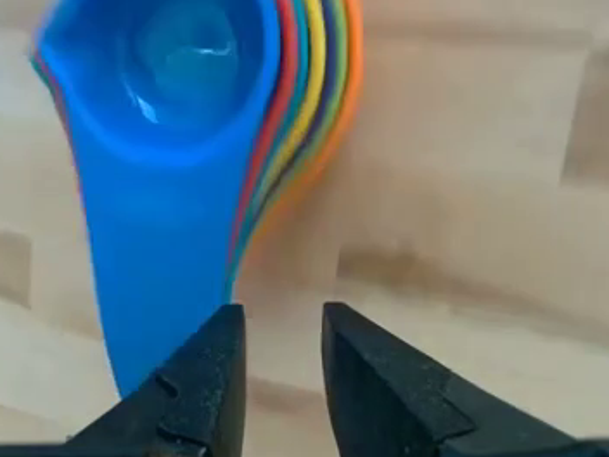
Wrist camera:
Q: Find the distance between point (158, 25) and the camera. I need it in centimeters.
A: 12.8cm
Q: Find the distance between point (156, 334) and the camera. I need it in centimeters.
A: 14.0cm
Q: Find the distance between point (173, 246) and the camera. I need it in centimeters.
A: 13.1cm
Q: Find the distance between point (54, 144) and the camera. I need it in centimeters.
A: 21.1cm
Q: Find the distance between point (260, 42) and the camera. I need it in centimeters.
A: 12.0cm
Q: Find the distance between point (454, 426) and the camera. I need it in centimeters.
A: 6.3cm
